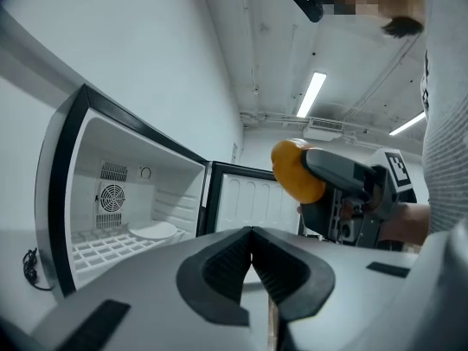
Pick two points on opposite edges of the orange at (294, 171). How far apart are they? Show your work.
Actual span ≈ 8.8 cm
Endpoints: (278, 142), (313, 203)
Span in pixels = √((313 − 278)² + (203 − 142)²) = 70 px
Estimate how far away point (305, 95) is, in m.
2.023
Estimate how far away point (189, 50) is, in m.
0.999
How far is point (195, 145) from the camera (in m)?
1.472
